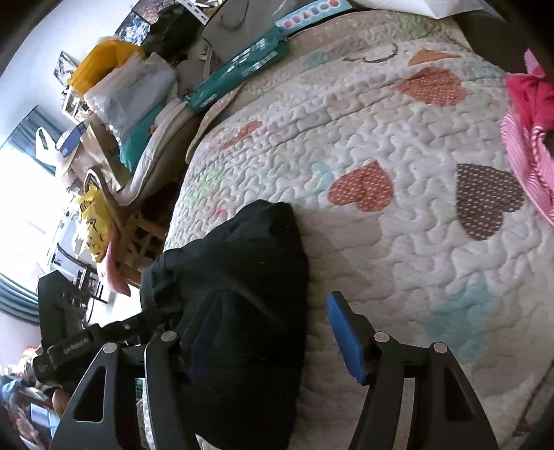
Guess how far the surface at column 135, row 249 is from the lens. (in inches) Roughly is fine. approximately 31 inches
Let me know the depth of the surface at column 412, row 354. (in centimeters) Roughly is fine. approximately 6 centimeters
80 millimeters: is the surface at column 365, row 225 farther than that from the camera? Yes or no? yes
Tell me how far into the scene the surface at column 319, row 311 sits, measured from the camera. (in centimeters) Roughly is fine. approximately 15 centimeters
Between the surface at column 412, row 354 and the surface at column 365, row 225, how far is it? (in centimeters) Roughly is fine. approximately 12 centimeters
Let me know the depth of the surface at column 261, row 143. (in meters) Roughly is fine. approximately 0.30 meters
